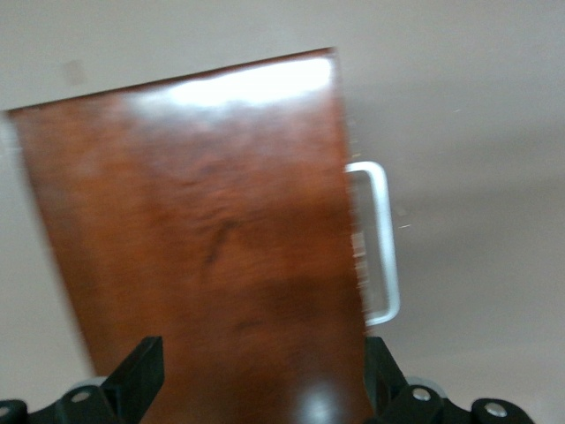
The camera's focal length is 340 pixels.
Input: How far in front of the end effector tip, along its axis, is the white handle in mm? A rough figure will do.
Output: 317 mm.
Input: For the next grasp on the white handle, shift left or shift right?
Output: Right.
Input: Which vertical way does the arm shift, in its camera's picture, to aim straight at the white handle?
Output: Up.
